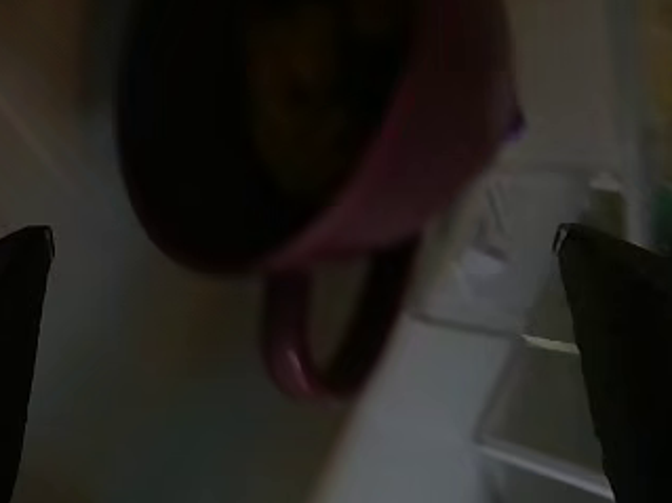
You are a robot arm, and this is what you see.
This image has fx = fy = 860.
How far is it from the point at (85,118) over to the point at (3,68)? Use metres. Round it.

Looks like 0.03 metres.

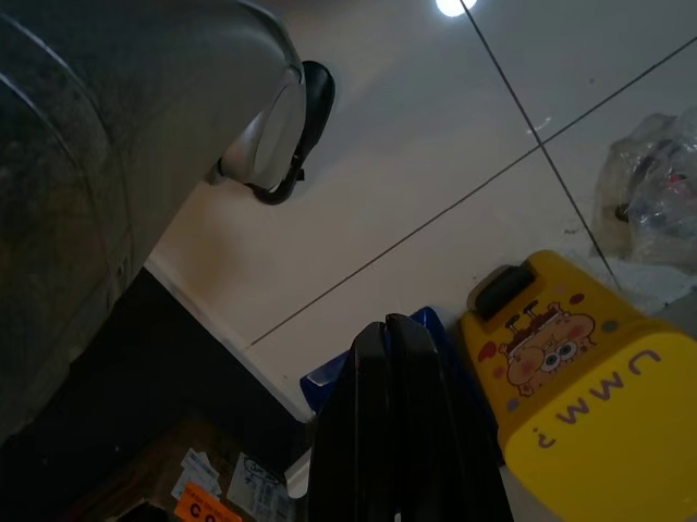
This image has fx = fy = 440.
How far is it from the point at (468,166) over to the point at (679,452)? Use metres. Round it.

Looks like 0.43 metres.

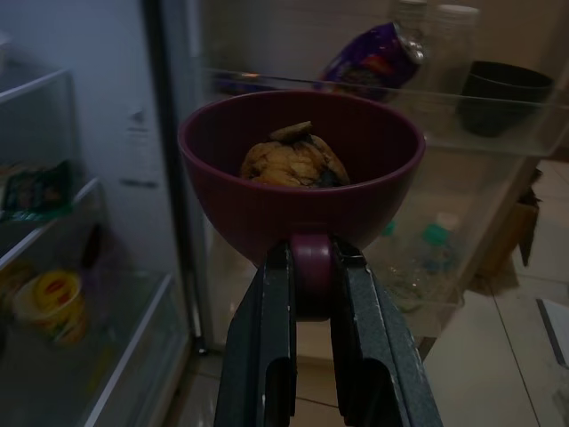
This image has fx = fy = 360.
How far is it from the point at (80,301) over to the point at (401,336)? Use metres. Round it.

Looks like 0.70 metres.

